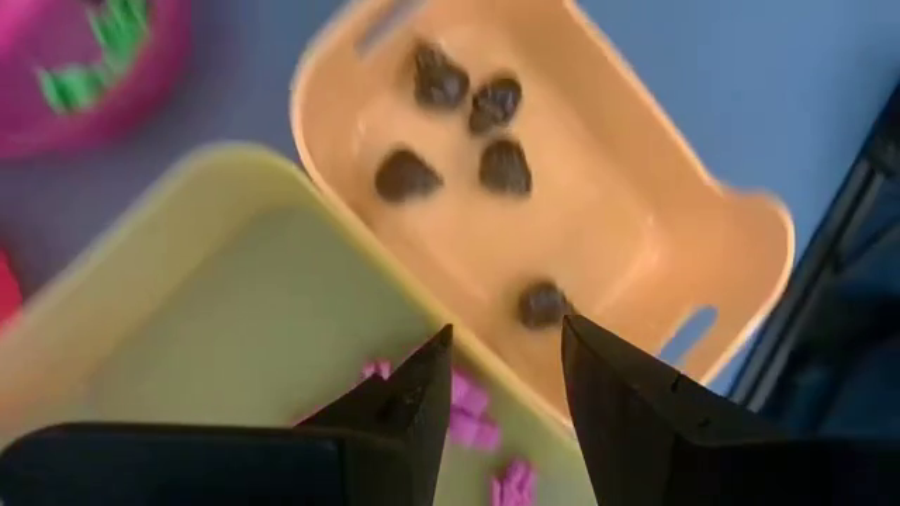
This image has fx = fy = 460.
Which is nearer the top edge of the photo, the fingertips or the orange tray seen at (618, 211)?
the orange tray seen at (618, 211)
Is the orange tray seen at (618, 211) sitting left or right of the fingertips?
right
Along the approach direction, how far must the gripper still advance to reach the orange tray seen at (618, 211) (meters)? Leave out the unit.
0.096
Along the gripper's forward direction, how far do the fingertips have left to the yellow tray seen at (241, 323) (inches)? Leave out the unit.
2.2
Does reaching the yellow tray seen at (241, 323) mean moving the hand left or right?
left
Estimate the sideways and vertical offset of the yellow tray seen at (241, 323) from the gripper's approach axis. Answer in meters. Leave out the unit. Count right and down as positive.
(-0.091, 0.028)
